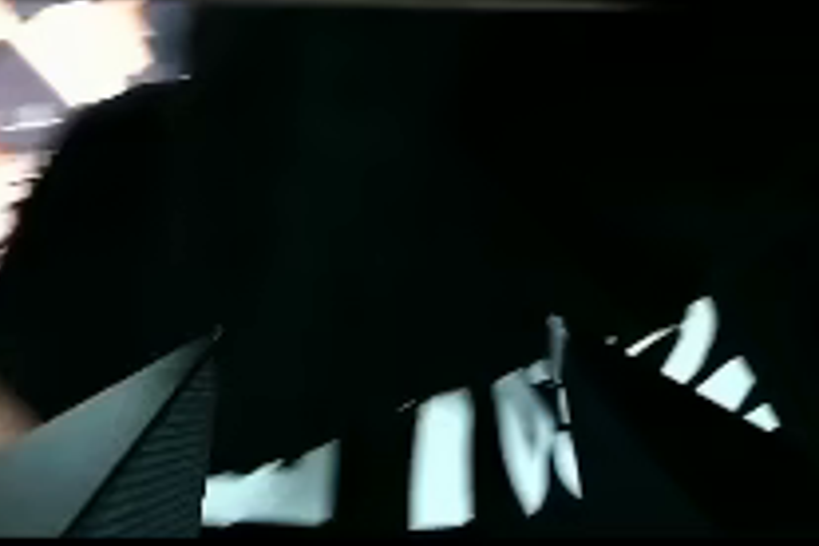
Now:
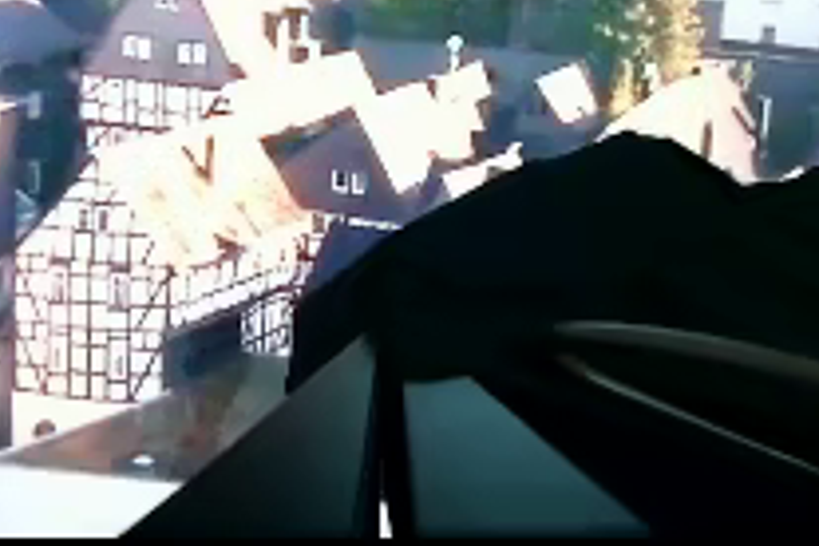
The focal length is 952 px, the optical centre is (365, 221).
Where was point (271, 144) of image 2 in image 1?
out of view
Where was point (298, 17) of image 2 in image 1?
out of view
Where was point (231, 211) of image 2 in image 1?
out of view
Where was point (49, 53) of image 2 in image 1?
out of view
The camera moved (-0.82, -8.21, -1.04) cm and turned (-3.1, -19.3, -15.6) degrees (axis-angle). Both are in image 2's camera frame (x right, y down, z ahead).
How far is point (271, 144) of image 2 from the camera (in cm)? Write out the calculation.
Match in image 1: out of view, so can't triangulate
Depth ≈ 29.8 cm
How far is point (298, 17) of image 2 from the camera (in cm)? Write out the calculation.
Match in image 1: out of view, so can't triangulate
Depth ≈ 29.6 cm
